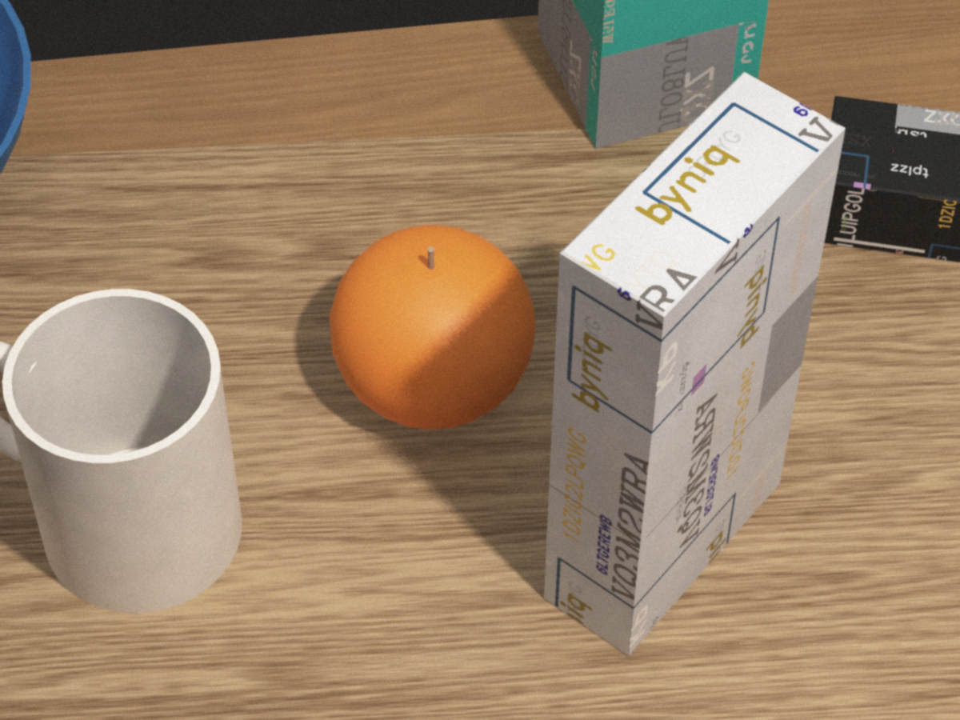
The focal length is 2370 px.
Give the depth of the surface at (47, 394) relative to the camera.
approx. 83.8 centimetres
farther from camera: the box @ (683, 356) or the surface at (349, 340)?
the surface at (349, 340)
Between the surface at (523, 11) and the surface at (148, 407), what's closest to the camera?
the surface at (148, 407)
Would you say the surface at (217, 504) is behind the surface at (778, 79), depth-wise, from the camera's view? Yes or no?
no
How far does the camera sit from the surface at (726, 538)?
approx. 86.8 centimetres
